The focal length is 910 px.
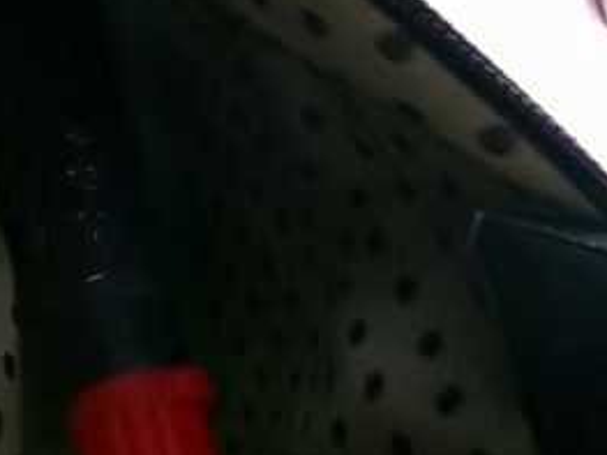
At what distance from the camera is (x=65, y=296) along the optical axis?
0.335ft

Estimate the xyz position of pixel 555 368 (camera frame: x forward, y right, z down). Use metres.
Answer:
(0.091, 0.022, 0.013)

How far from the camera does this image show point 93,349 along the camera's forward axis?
0.327 feet

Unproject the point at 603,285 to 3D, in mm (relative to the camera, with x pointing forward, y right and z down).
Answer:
(83, 24, 5)

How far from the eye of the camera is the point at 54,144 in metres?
0.111

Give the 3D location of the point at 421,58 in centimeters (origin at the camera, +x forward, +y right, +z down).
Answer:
(9.3, 1.1, -1.7)

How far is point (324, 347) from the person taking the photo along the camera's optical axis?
0.401ft

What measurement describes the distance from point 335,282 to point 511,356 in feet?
0.092

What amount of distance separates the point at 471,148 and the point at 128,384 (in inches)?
1.70

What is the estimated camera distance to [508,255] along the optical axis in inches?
3.76

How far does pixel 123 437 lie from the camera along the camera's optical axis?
0.096 metres

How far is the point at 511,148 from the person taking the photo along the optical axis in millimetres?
94

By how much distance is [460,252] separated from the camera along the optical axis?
4.05 inches

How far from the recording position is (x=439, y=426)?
10.8cm
